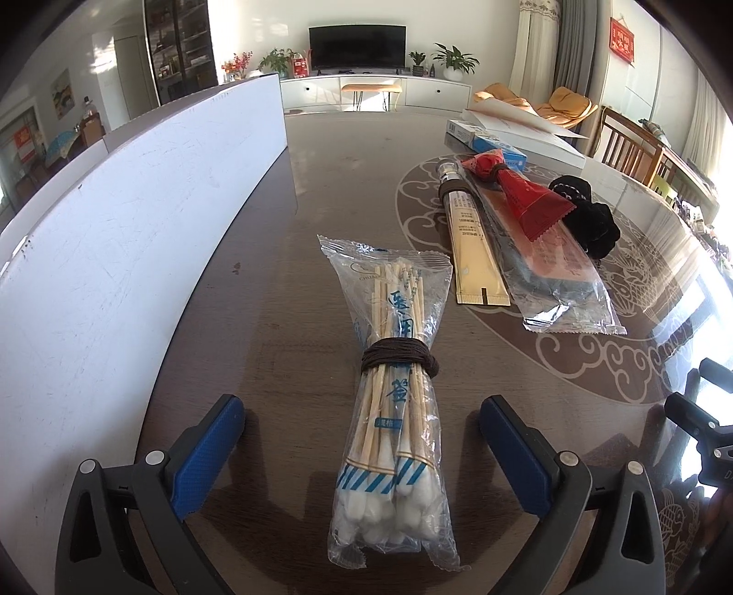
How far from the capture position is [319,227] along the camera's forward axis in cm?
19.0

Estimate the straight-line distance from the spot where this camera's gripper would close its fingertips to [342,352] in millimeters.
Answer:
20

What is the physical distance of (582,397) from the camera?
0.364ft

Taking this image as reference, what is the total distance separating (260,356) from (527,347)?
0.452ft

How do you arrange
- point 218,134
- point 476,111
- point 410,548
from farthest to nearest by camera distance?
1. point 476,111
2. point 218,134
3. point 410,548

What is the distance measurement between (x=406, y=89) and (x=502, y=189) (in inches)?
105.46

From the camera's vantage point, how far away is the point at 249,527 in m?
0.084

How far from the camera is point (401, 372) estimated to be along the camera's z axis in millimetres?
93

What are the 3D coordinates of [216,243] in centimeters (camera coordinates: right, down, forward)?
(-10.1, -5.3, 17.8)

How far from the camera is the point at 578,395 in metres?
0.112

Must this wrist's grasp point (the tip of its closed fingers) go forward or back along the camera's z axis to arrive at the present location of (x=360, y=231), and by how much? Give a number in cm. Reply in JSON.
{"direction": "forward", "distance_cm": 5.5}

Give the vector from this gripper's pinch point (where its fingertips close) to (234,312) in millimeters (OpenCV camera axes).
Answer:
(-69, -37, 15)

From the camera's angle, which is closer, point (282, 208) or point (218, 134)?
point (218, 134)

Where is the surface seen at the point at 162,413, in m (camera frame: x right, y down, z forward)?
(-0.098, 0.048, 0.110)

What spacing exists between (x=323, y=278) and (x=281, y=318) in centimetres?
3.5

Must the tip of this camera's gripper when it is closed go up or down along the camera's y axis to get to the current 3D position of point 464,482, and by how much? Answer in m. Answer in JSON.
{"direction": "down", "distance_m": 0.032}

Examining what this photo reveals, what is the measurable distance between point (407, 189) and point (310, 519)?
240 mm

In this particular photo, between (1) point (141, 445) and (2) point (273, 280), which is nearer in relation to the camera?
(1) point (141, 445)

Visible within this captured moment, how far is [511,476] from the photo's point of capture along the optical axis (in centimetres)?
7.4

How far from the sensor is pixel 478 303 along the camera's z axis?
0.146 metres

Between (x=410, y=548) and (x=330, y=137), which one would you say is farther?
(x=330, y=137)

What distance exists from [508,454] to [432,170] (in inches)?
10.20

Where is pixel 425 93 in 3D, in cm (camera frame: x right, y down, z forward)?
(62.1, -208.9, 196.2)

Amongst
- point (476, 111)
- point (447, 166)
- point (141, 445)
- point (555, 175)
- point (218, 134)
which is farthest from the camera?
point (476, 111)

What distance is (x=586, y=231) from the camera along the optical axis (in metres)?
0.166

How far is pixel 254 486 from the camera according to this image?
3.71 inches
